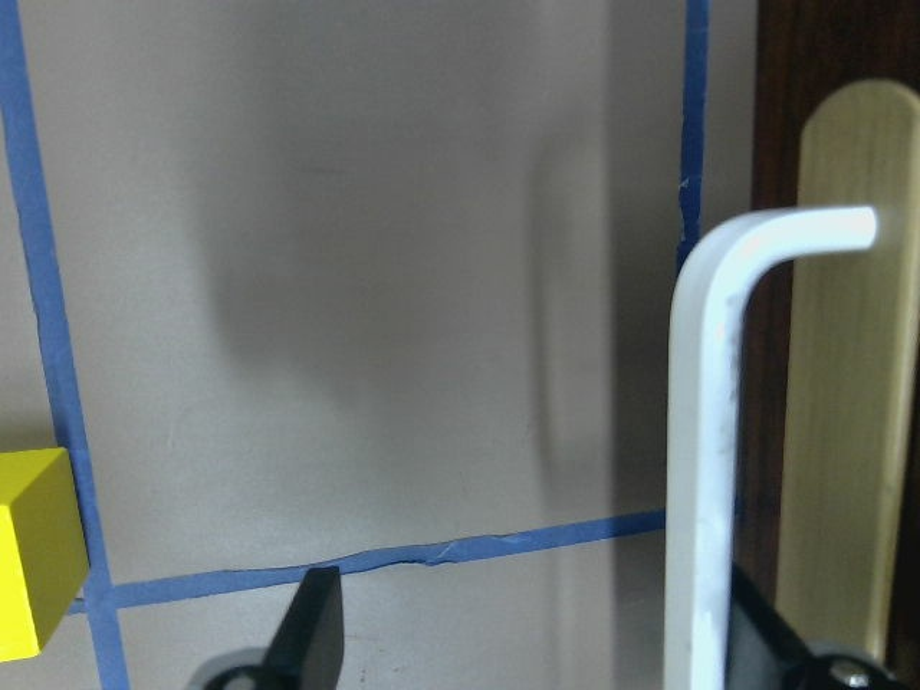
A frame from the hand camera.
### In the direction the gripper is pointing, how far off is the block at column 43, row 546? Reply in plain English.
Close to 5.0cm.

### sideways move needed to align with the block at column 43, row 546? Reply in plain English.
It's 14.7cm to the left.

